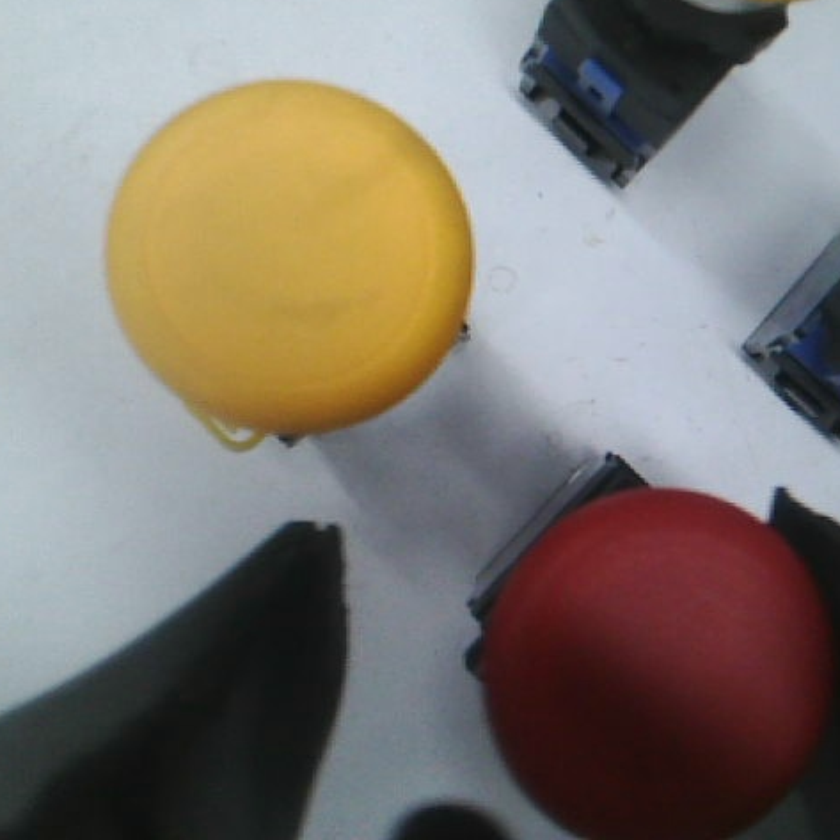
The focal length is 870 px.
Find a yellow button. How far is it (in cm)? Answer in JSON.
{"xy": [290, 249], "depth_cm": 9.1}
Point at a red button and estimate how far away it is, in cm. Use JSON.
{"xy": [657, 663], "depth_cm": 9.3}
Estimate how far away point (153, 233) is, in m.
0.090
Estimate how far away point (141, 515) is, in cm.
15.7
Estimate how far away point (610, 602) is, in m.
0.094
